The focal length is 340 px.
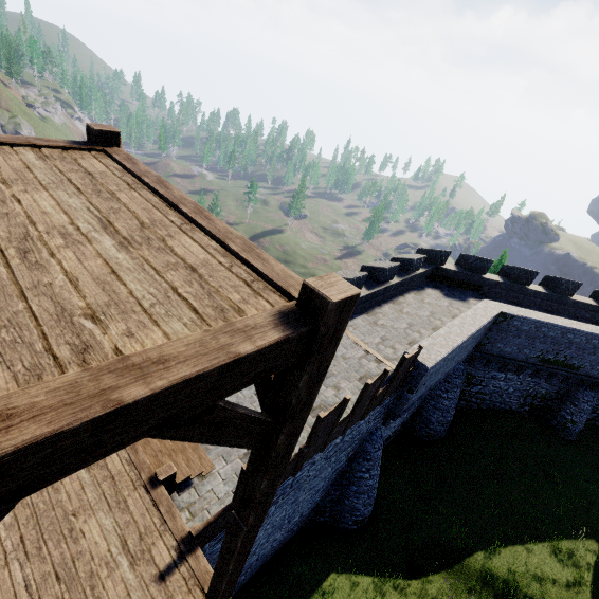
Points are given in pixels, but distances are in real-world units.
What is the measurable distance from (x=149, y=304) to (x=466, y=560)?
18.4m

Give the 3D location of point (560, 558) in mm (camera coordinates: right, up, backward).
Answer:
(11118, -11079, -14555)

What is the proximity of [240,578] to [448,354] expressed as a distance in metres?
10.9

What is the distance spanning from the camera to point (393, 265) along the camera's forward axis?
16028 mm

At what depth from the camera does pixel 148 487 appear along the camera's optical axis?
6393mm

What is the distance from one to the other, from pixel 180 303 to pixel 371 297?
46.3 feet

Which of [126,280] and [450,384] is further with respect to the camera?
[450,384]

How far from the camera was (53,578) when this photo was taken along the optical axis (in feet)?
16.4

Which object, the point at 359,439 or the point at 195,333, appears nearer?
the point at 195,333

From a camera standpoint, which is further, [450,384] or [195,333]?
[450,384]

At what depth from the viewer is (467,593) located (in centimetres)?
1334

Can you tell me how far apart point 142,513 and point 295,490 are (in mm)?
5067

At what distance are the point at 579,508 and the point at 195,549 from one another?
20.1 metres

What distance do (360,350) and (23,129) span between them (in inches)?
3939

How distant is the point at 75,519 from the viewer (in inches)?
224

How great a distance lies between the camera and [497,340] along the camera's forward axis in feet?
59.6

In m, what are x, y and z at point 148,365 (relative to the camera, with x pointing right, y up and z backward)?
(-0.69, -0.30, -1.52)

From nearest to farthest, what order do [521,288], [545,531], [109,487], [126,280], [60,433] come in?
[60,433], [126,280], [109,487], [545,531], [521,288]

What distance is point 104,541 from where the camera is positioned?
555 centimetres

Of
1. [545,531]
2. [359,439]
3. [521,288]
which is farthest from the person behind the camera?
[521,288]

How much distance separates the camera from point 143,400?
4.61 feet

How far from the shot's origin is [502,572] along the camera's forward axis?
13.8 meters

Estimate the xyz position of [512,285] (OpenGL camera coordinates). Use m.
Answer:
(12.88, 0.83, -21.00)
